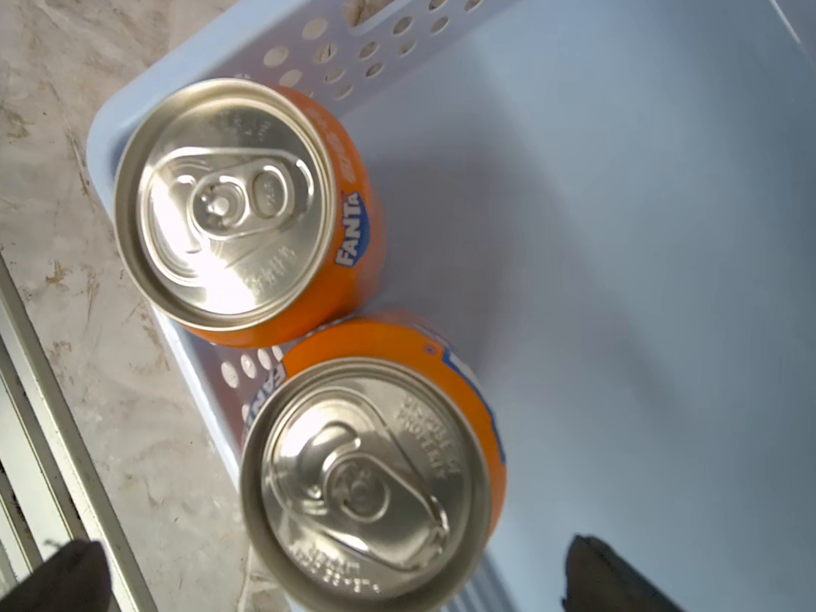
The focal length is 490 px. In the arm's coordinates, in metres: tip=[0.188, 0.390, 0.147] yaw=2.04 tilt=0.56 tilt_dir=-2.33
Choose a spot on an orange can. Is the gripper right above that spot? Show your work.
Orange can: pixel (366, 486)
Spot straight below the gripper: (351, 536)
Error right in the image: about 0.003 m
Error up in the image: about 0.011 m
Image right, in the arm's axes = (cos(yaw), sin(yaw)) = (cos(2.04), sin(2.04)) = (-0.452, 0.892)
Image up, in the arm's axes = (-sin(yaw), cos(yaw)) = (-0.892, -0.452)
Move = error right * image right + error up * image up = 0.003 * (-0.452, 0.892) + 0.011 * (-0.892, -0.452) = (-0.011, -0.002) m
Target = tip + move = (0.188, 0.390) + (-0.011, -0.002) = (0.177, 0.388) m
Distance to move = sqrt((-0.011)^2 + (-0.002)^2) = 0.011 m
Lined up (within 0.02 m)? 0.011 < 0.02, so yes
